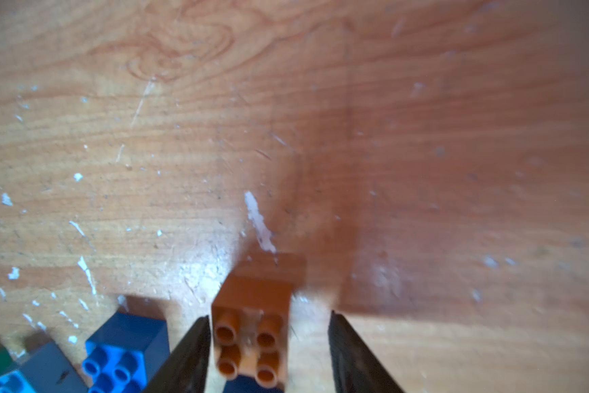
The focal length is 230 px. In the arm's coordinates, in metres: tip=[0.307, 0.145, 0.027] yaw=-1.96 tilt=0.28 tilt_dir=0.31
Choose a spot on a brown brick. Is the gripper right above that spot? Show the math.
Brown brick: at (250, 338)
Going straight down, the gripper lands at: (271, 328)
Error right in the image ≈ -0.007 m
Error up in the image ≈ -0.001 m
Image right, in the arm's axes = (cos(yaw), sin(yaw)) = (cos(-1.96), sin(-1.96)) = (-0.379, -0.925)
Image up, in the arm's axes = (-sin(yaw), cos(yaw)) = (0.925, -0.379)
Move = error right · image right + error up · image up = -0.007 · (-0.379, -0.925) + (-0.001) · (0.925, -0.379) = (0.002, 0.007) m
Target = tip + move = (0.307, 0.145) + (0.002, 0.007) = (0.309, 0.152) m
Distance to move = √(0.002² + 0.007²) = 0.007 m
Lined up (within 0.02 m)? 0.007 < 0.02, so yes
